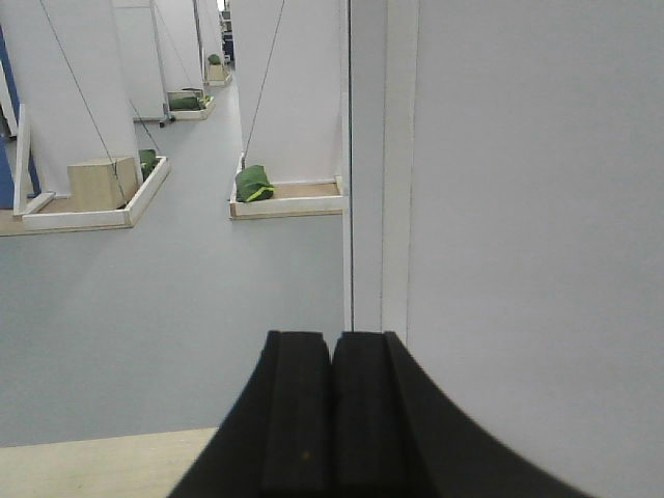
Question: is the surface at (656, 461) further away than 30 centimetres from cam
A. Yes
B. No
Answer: A

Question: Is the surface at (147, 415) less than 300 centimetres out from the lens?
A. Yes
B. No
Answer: A

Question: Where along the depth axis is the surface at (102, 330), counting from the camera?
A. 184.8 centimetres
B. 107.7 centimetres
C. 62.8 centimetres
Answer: A

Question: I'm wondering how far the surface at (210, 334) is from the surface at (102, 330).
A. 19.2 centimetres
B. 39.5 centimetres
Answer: B

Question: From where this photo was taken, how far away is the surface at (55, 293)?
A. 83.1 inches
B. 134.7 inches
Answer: A

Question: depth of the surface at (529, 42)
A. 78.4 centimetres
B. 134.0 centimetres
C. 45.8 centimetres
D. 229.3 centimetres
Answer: C

